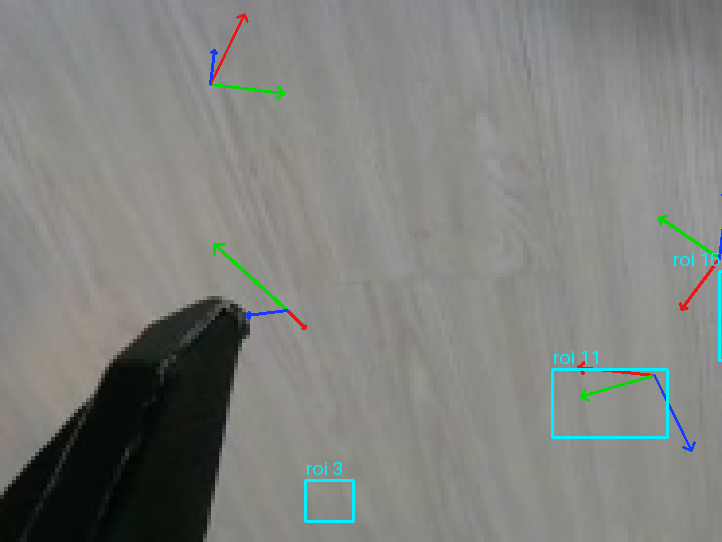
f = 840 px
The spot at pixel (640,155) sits 437 mm from the camera.
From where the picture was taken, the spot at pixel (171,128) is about 533 mm away.
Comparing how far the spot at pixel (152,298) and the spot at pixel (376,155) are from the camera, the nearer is the spot at pixel (376,155).
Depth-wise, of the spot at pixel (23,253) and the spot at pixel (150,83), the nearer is the spot at pixel (150,83).
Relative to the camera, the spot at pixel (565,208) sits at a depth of 469 mm.
